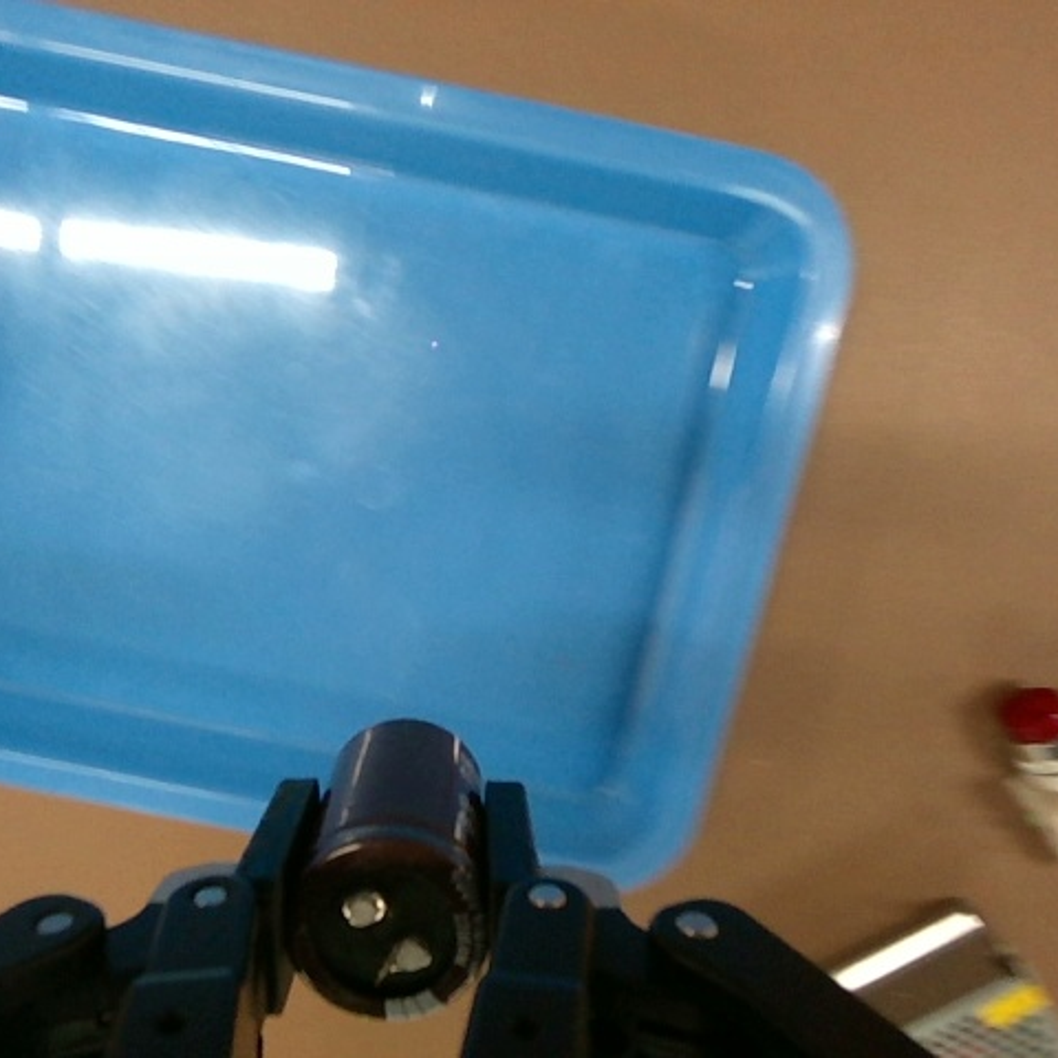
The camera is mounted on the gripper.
Verify: width of the capacitor > 0.05 meters? (Y/N)
Answer:
N
What length does the capacitor have (m)? Roughly is fine.
Answer:
around 0.05 meters
